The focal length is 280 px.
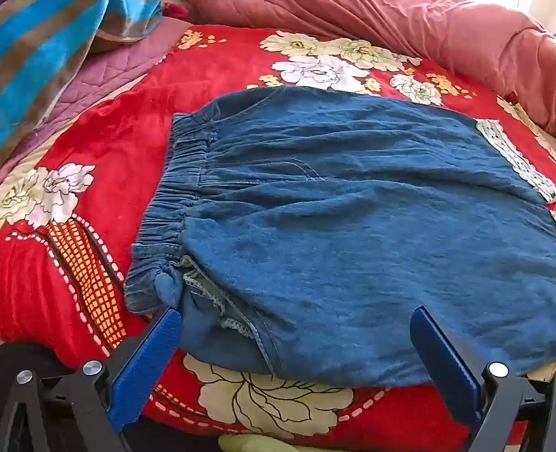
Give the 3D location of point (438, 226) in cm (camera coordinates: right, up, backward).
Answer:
(13.5, 0.1, -20.9)

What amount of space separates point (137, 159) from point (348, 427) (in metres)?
0.290

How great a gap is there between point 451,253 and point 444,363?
5.92 inches

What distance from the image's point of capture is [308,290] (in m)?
0.162

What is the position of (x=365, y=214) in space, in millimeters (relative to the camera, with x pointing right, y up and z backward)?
(68, 9, -211)

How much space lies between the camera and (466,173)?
0.804ft

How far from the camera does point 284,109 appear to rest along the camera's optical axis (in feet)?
0.962

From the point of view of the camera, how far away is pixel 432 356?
7.9cm

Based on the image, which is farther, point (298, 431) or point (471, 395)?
point (298, 431)

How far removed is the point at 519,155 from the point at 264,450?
52.9 centimetres

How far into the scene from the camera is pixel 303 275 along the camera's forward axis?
0.558 feet

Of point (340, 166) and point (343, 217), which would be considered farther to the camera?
point (340, 166)

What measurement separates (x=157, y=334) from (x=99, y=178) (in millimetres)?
210

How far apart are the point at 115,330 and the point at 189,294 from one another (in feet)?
0.204

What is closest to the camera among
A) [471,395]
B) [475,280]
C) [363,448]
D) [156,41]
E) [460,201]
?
[471,395]

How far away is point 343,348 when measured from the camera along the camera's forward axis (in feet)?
0.463

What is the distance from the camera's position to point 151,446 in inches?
4.88

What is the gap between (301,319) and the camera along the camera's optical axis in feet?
0.477

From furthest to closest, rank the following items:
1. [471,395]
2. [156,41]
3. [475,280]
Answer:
[156,41], [475,280], [471,395]

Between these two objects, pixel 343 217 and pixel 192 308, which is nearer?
pixel 192 308

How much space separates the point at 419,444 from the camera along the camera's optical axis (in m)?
0.124

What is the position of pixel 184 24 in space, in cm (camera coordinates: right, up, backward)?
(-24.0, 49.9, -53.6)

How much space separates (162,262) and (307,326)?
9.3 cm
